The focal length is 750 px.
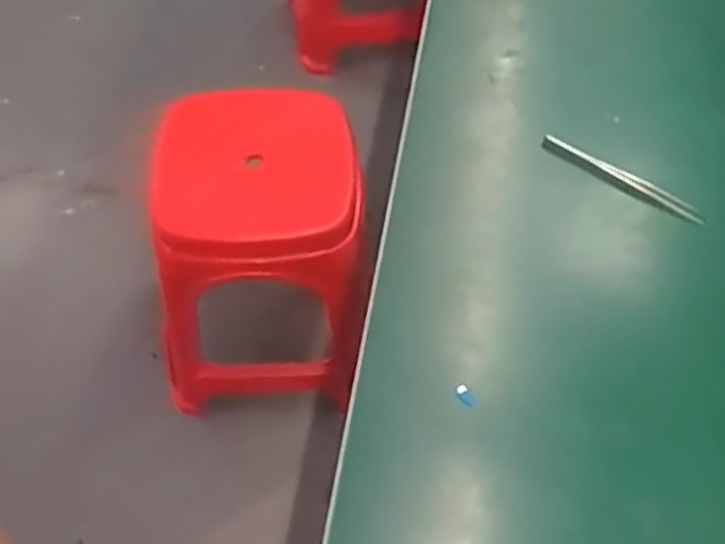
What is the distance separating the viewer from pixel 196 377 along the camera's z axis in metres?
1.147

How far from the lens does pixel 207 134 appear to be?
3.268ft

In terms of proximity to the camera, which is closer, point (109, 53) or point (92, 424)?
point (92, 424)

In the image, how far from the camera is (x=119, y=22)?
176.7 cm

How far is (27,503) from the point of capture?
44.10 inches

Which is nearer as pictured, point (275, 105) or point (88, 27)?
point (275, 105)

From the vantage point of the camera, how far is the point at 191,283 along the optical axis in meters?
0.991

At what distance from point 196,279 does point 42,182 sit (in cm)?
68.6

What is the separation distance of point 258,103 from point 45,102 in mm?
1019

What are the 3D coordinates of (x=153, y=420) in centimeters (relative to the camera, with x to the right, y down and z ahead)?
(-34.1, 24.3, 120.7)

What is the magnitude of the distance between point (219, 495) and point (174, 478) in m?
0.078

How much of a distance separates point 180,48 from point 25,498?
3.627 feet

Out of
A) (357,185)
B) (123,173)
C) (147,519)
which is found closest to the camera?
(357,185)

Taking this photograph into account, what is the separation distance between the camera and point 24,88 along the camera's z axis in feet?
5.892

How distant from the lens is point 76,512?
1126 mm

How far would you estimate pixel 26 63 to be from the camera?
5.856ft

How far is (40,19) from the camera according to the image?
1.746 meters

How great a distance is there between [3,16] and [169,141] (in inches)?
42.02

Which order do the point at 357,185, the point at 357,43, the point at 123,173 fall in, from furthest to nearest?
the point at 357,43 → the point at 123,173 → the point at 357,185

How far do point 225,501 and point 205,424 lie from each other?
0.430 feet

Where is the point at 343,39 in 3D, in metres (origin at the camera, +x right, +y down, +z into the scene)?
(-0.042, -0.511, 1.646)

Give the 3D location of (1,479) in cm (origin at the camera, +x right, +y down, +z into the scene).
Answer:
(-56.2, 32.3, 113.9)

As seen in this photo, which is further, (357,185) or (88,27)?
(88,27)
